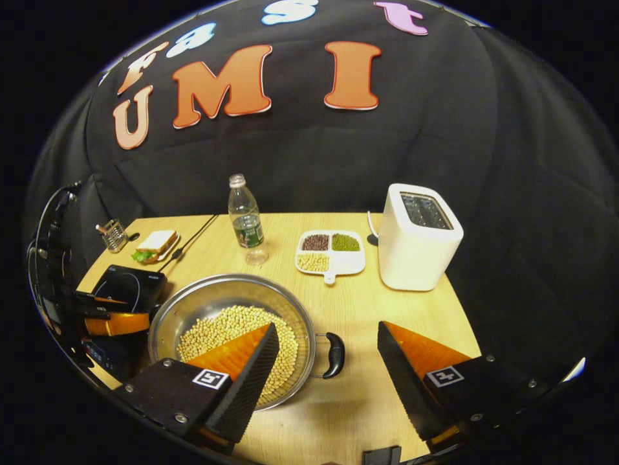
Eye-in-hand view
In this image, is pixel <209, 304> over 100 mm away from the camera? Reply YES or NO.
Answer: YES
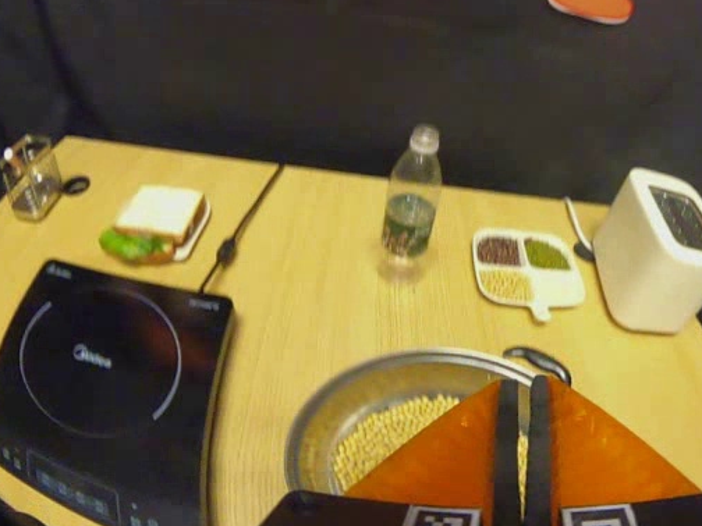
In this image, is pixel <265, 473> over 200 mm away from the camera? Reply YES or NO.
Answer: YES
